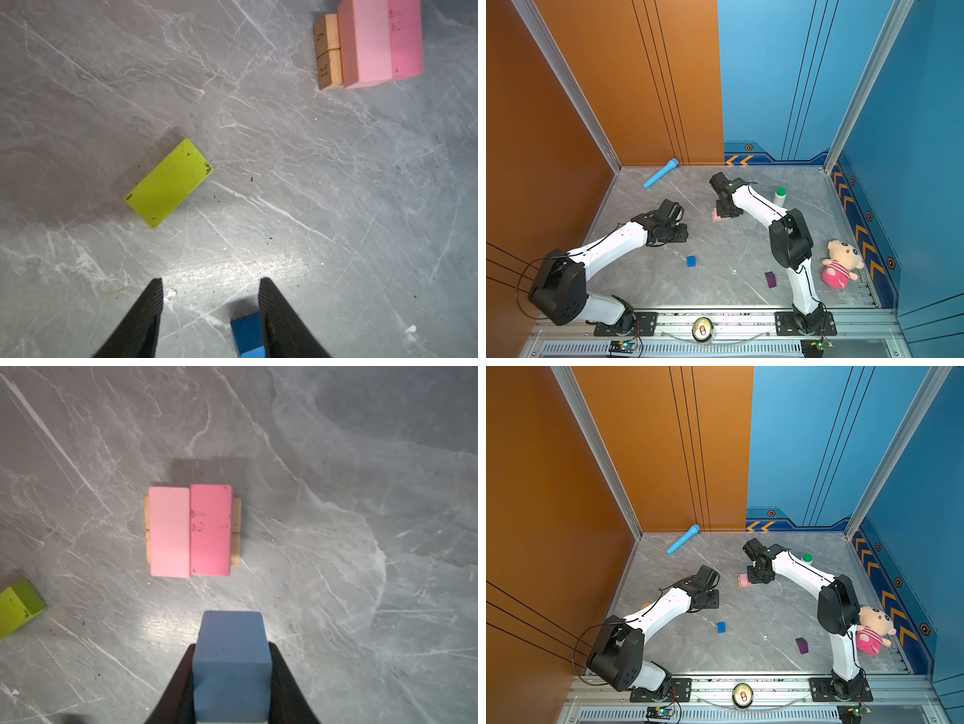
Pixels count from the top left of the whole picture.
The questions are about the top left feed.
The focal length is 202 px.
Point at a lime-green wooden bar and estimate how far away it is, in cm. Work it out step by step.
Pixel: (168, 183)
Edge pixels: (138, 214), (201, 153)
Apparent size = √((201 − 138)² + (214 − 153)²) = 88 px
True size ≈ 6.0 cm
Depth = focal length × true size ÷ apparent size = 202 × 6.0 ÷ 88 = 13.8 cm
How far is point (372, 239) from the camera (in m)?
0.192
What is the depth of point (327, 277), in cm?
18.6
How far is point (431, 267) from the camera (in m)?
0.205
